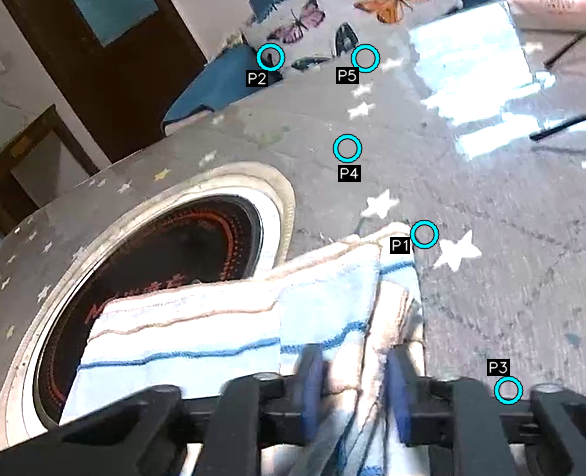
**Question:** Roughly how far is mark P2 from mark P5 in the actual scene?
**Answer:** 1137 mm

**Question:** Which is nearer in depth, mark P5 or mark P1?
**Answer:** Mark P1

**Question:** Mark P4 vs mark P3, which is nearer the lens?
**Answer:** Mark P3

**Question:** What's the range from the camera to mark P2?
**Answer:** 1530 mm

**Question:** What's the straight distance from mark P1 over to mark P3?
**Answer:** 101 mm

